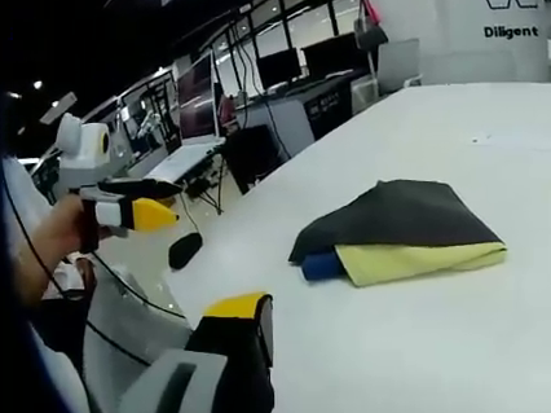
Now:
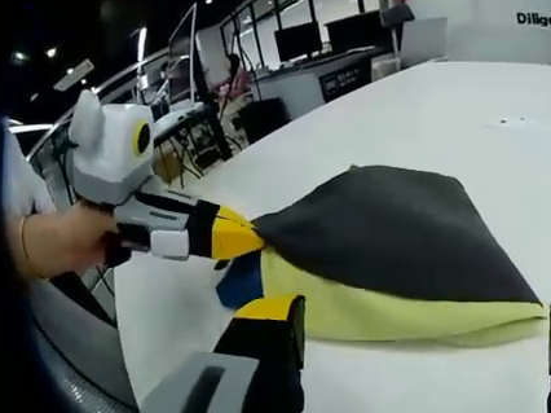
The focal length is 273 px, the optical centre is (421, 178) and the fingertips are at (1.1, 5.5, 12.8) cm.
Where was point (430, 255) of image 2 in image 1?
[439, 224]
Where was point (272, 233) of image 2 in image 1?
[343, 227]
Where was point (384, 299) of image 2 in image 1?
[419, 251]
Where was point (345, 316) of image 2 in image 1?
[400, 264]
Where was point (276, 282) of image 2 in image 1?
[351, 256]
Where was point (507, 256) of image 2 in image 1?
[481, 221]
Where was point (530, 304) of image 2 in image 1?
[497, 243]
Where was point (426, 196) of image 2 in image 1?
[431, 195]
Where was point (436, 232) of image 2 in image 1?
[440, 213]
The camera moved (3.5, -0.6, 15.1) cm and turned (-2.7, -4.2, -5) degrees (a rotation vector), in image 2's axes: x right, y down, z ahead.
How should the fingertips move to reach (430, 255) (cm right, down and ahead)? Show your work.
Same point in image 1: (439, 224)
Lens distortion: small
With the camera's turn undone = (439, 224) rotated by (2.7, 4.2, 5) degrees = (455, 213)
Parallax in y = 213 − 255 = -42 px
Pixels from centre = 213 − 178 = 35 px
Depth = (focal length × move down − pixels from centre × move ahead) / parallax = (273 × (-0.6) − 35 × 15.1) / (-42) = (-163.8 − 528.5) / (-42) = -692.3 / (-42) = 16.5 cm
Right of the camera ≈ 0.5 cm
Down from the camera ≈ 4.8 cm
From the fingertips = (right, down, depth) − fingertips = (0.5, 4.8, 16.5) − (1.1, 5.5, 12.8) = (-0.6, -0.7, 3.7) cm
Would the fingertips close on that exact spot? no
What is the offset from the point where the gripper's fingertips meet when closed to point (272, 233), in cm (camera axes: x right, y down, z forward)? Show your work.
Same point in image 1: (343, 227)
Lens distortion: too large to triangulate
Depth ≈ 18.3 cm
Right of the camera ≈ -11.4 cm
Down from the camera ≈ 4.2 cm
From the fingertips = (right, down, depth) − fingertips = (-11.4, 4.2, 18.3) − (1.1, 5.5, 12.8) = (-12.5, -1.3, 5.5) cm
Would the fingertips close on that exact spot? no
